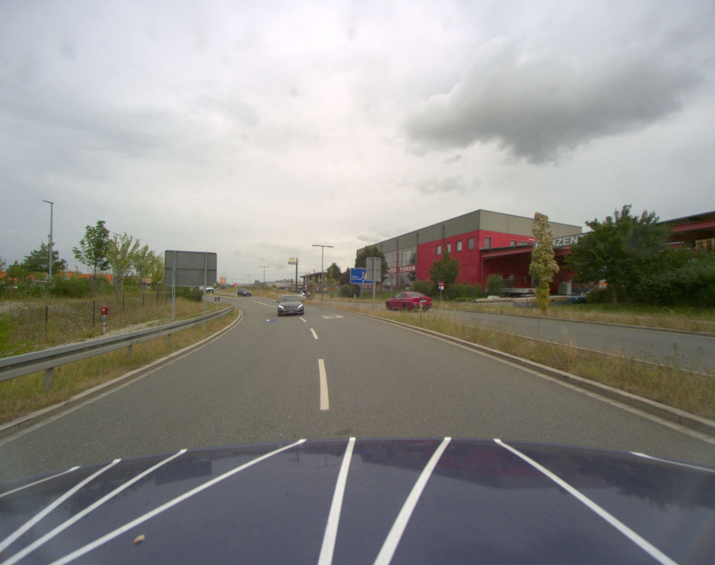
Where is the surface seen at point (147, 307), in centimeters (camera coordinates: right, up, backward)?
(-1441, -176, -1909)

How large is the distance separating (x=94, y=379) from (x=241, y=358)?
2.94 m

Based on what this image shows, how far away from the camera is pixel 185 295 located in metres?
34.1

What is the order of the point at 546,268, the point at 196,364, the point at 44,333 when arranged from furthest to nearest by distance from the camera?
the point at 546,268, the point at 44,333, the point at 196,364

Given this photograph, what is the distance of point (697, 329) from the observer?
29.5 feet

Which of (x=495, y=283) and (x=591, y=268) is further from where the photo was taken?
(x=495, y=283)

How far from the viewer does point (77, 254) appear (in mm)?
22592

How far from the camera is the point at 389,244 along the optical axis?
59.2m

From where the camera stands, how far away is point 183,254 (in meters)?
16.0

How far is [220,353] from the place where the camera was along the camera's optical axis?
8392 mm

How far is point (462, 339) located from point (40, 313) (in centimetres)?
1811

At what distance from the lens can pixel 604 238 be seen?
18030 millimetres

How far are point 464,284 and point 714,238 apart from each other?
2036cm

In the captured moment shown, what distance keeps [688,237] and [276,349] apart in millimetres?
34319

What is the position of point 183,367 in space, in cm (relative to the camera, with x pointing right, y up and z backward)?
(-434, -212, -688)

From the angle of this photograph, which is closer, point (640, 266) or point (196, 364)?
point (196, 364)

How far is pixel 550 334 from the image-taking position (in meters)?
10.1

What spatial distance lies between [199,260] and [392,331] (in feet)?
40.0

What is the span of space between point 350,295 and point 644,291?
44.5m

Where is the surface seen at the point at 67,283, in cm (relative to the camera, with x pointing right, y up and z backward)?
(-2164, -12, -2071)

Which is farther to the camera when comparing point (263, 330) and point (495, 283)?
point (495, 283)

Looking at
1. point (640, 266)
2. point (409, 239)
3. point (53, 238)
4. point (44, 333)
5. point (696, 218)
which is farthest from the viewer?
point (409, 239)

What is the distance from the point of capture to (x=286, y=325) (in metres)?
14.8
